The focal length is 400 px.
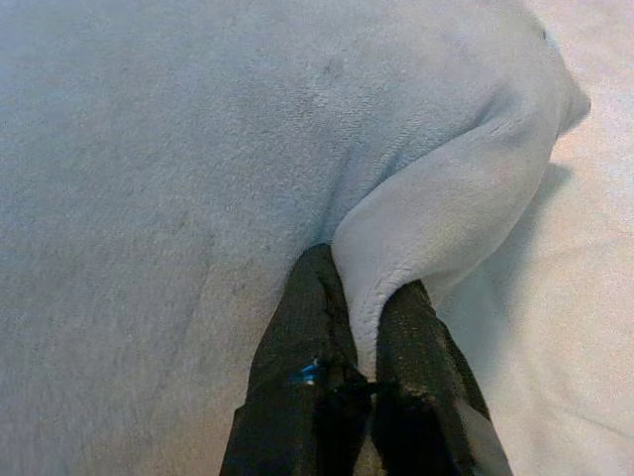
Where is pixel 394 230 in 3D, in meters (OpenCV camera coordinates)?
(0.016, -0.001, 0.081)

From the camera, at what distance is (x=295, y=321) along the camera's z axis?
0.067 meters

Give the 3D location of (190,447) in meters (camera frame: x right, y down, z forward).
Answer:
(-0.024, 0.041, 0.076)

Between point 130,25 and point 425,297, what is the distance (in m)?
0.100

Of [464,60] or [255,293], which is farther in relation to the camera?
[464,60]

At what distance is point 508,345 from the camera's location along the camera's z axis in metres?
0.228

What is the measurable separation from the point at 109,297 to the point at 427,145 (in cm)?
8.3

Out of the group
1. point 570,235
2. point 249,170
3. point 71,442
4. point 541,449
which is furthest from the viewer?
point 570,235

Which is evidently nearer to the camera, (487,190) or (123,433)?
(123,433)

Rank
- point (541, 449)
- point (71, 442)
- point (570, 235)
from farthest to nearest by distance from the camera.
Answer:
point (570, 235)
point (541, 449)
point (71, 442)

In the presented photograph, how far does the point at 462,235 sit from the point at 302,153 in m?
0.042

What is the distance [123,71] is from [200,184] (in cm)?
3.6

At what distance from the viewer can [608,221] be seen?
0.880ft

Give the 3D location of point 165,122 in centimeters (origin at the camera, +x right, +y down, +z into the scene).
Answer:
(-3.6, -2.7, 9.6)

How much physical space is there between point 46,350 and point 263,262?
0.149 feet

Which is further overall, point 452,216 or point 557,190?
point 557,190

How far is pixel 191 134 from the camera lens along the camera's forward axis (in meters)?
0.096

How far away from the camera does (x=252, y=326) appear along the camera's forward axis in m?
0.086

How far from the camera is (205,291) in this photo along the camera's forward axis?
0.087m

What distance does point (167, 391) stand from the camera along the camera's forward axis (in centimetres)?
7.8

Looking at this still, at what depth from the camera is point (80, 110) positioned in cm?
9.4

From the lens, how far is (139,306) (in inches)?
3.18

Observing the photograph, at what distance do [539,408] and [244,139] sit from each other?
0.202 metres
